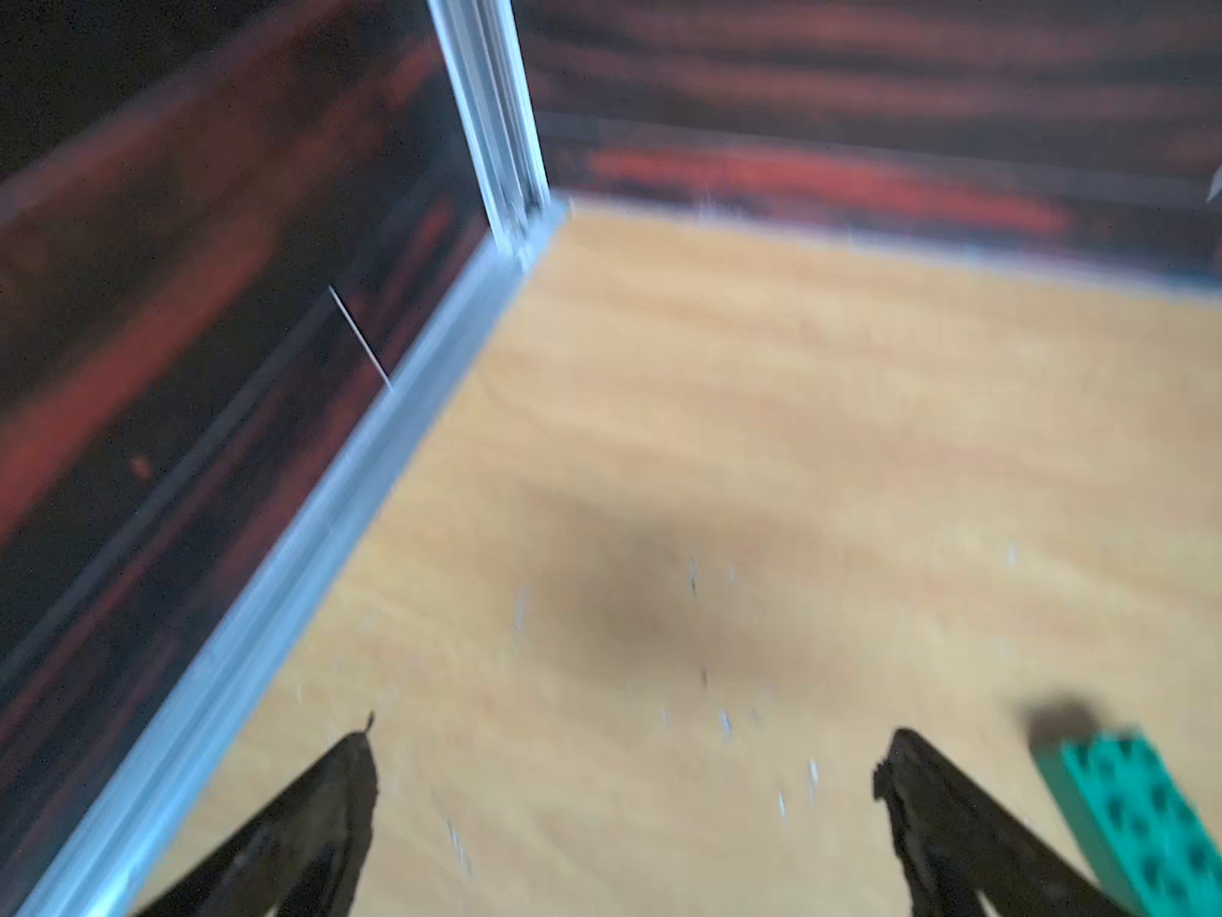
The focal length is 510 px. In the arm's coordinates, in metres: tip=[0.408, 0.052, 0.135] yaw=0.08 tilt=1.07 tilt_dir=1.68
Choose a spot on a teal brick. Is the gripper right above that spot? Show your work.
Teal brick: at (1158, 864)
Spot straight below the gripper: (632, 798)
Gap right in the image ≈ 0.175 m
Gap up in the image ≈ -0.021 m
Image right, in the arm's axes = (cos(yaw), sin(yaw)) = (cos(0.08), sin(0.08)) = (0.997, 0.080)
Image up, in the arm's axes = (-sin(yaw), cos(yaw)) = (-0.080, 0.997)
Move = gap right * image right + gap up * image up = 0.175 * (0.997, 0.080) + (-0.021) * (-0.080, 0.997) = (0.176, -0.007) m
Goal = tip + move = (0.408, 0.052) + (0.176, -0.007) = (0.584, 0.045) m
Length of the move = sqrt(0.176^2 + (-0.007)^2) = 0.176 m
Lined up (within 0.02 m)? 0.176 >= 0.02, so no
